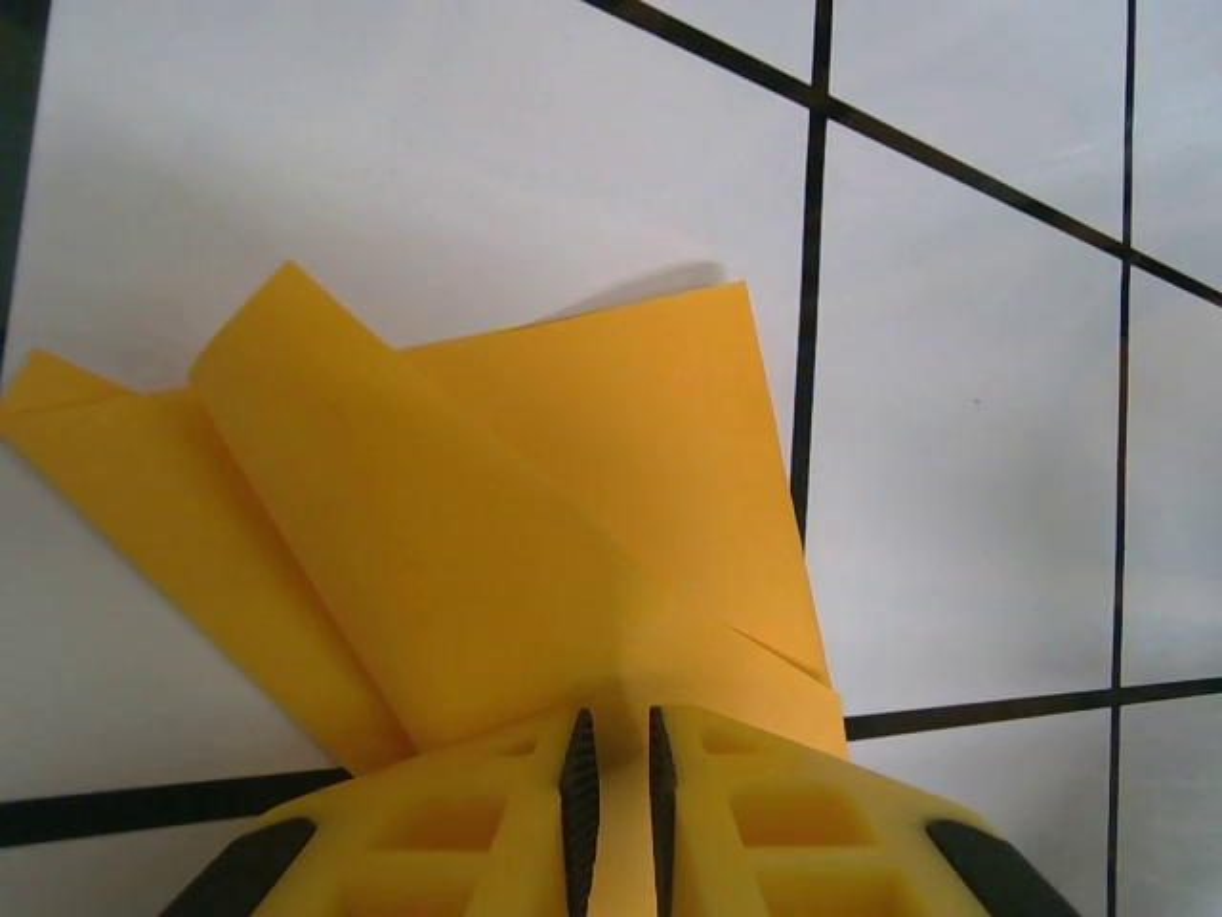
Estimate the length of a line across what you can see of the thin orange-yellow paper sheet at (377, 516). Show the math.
Physical span ≈ 8.6 cm
Opposite edges: (96, 526), (786, 502)
Span in the image = √((786 − 96)² + (526 − 502)²) = 690 px
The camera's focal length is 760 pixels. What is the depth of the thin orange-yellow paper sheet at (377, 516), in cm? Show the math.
Distance = focal length × physical span ÷ span in the image = 760 × 8.6 ÷ 690 = 9.5 cm
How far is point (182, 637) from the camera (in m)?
0.073
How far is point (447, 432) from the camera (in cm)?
8.7
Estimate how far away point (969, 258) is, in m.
0.141
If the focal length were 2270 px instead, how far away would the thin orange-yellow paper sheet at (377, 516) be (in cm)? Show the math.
Distance = focal length × physical span ÷ span in the image = 2270 × 8.6 ÷ 690 = 28.3 cm
